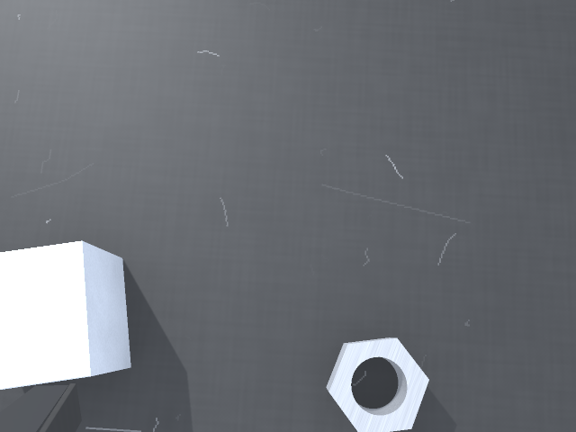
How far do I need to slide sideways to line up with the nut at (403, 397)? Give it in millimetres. Should be 34 millimetres right.
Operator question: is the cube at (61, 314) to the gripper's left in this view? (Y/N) Y.
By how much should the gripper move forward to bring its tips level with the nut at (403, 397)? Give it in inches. 3.2 inches along the approach axis.
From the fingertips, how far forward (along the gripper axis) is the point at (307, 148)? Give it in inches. Estimated 5.7 inches.
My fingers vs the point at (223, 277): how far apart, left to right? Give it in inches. About 1.4 inches left.
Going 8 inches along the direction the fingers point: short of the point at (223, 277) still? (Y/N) N.
